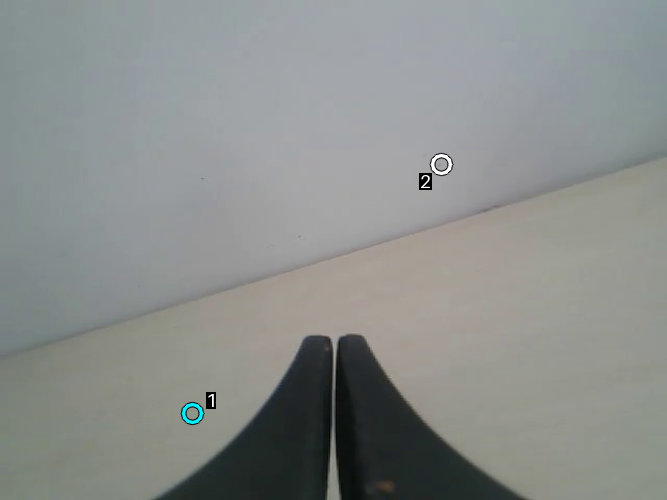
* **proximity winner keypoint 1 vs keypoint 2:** Keypoint 1
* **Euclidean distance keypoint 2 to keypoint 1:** 40.8 cm
